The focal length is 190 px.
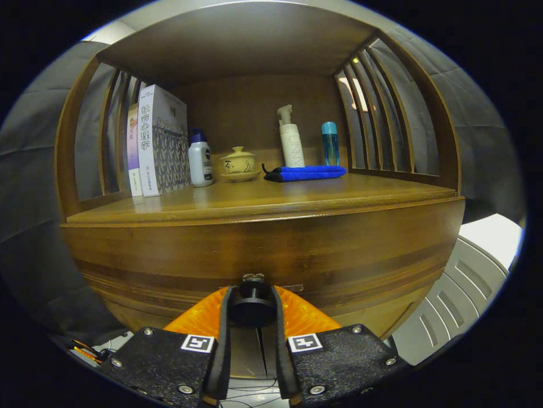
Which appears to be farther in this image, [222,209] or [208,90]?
[208,90]

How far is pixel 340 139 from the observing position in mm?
473

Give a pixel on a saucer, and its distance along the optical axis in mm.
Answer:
(239, 178), 365 mm

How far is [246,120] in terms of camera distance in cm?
44.7

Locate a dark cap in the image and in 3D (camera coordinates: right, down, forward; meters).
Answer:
[198,136], at (-0.144, -0.159, 0.330)

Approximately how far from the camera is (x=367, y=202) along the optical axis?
5.93 inches

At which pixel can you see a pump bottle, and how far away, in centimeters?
[291,139], 38.5 centimeters

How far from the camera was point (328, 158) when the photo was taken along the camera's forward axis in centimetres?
40.1

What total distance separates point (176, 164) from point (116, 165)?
0.130 m

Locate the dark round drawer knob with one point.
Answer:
[251,306]

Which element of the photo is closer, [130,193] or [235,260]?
[235,260]

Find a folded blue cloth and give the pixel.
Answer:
(305,173)

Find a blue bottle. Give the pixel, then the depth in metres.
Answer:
(329, 143), 0.382 metres

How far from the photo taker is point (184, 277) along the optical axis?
0.484 feet

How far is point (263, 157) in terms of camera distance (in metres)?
0.470

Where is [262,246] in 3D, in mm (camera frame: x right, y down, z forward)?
(-7, 39, 148)

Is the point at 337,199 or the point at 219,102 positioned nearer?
the point at 337,199

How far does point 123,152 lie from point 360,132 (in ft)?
1.835

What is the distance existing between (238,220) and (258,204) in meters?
0.023

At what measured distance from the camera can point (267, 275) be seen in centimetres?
14.9

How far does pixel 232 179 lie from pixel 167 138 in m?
0.165

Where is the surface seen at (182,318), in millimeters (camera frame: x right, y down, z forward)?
(-51, 78, 80)

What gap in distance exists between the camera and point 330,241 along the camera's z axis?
0.495 ft
